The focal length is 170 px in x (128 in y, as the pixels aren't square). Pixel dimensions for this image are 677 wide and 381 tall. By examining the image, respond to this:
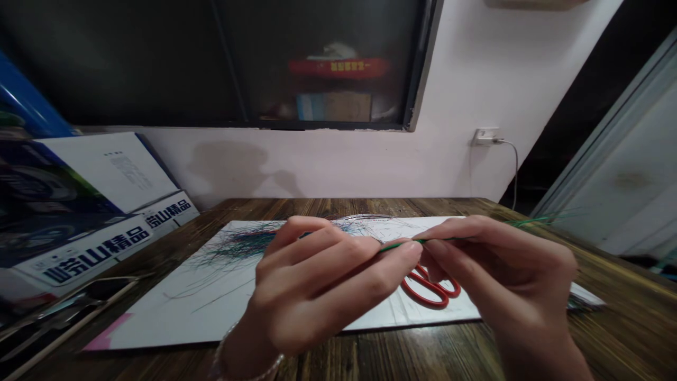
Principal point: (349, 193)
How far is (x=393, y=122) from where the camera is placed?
0.683 meters

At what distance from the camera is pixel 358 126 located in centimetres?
65.2

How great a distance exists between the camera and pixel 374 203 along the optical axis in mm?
720

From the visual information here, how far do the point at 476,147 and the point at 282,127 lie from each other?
0.776m

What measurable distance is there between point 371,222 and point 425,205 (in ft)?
1.011

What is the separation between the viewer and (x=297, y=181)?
0.720m

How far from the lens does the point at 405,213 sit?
63.2 cm

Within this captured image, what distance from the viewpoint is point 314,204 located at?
701mm

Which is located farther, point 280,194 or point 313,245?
point 280,194

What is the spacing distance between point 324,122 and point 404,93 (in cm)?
32.2

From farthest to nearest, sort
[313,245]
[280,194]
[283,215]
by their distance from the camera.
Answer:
[280,194], [283,215], [313,245]

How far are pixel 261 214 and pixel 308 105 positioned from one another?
1.837ft

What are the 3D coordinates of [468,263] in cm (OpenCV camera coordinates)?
(6.6, 5.2, 9.3)

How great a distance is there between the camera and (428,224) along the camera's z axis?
528 mm

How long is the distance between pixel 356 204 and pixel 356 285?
63.2 centimetres

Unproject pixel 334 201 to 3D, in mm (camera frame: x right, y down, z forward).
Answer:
(-74, 53, 727)

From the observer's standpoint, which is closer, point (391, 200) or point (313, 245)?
point (313, 245)

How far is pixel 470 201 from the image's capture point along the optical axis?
76.6 centimetres

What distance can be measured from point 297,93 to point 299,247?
2.458ft

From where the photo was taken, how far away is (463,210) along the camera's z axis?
66.9cm

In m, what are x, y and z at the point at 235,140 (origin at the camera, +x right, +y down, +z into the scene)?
(-0.438, -0.261, 0.634)

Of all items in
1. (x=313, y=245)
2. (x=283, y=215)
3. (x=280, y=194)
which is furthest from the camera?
(x=280, y=194)
